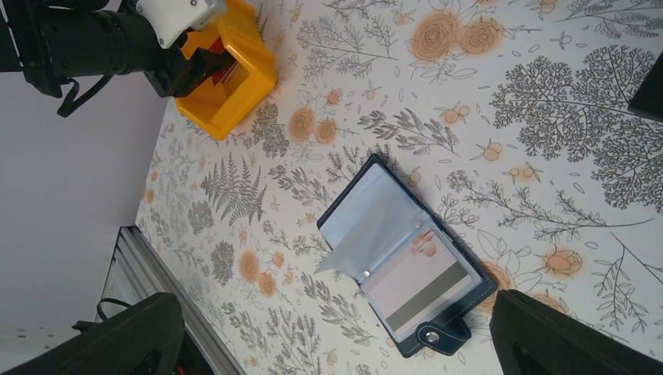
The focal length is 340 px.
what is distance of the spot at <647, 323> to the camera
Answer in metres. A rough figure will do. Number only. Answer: 0.20
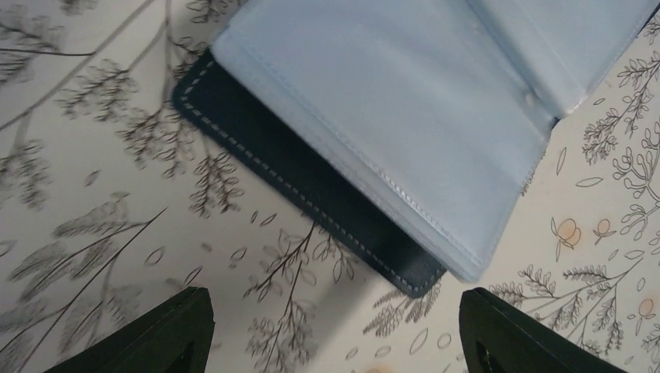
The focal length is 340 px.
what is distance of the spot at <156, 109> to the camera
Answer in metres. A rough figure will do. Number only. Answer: 0.09
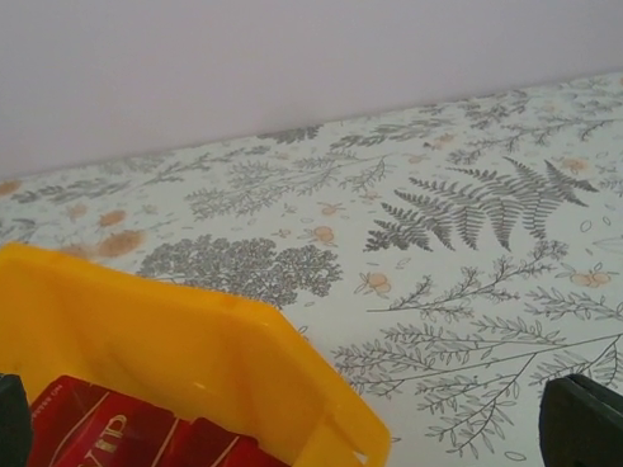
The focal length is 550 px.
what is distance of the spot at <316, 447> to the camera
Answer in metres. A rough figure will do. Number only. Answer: 0.18
